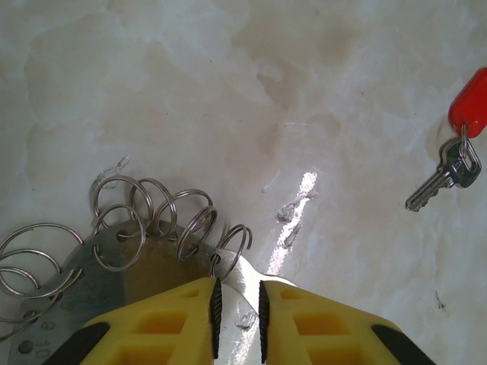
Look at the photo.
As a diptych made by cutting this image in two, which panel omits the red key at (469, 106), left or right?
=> left
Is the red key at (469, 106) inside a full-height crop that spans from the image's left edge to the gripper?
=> no
